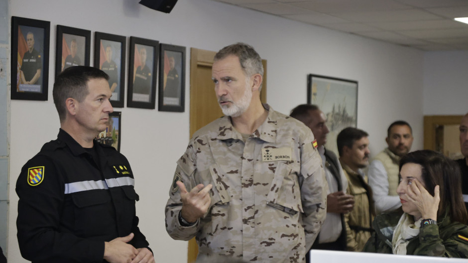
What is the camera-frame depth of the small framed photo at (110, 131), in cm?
412.1
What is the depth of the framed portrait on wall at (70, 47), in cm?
382.8
